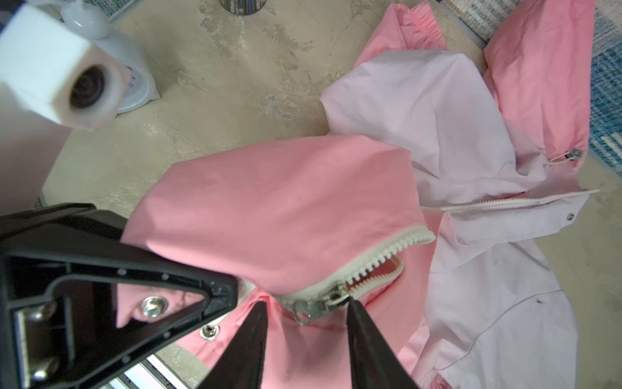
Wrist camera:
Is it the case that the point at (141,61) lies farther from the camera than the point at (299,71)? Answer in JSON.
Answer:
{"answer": false}
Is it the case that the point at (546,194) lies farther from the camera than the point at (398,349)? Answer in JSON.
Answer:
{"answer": true}
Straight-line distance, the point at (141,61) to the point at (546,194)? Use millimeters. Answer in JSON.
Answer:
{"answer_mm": 596}
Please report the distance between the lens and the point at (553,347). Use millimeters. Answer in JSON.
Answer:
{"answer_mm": 328}
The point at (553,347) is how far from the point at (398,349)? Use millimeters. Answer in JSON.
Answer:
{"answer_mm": 400}
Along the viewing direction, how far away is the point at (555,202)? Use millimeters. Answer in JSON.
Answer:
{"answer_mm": 317}
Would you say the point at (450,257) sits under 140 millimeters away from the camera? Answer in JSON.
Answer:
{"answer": false}
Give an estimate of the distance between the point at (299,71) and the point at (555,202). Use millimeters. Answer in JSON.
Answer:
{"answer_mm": 428}
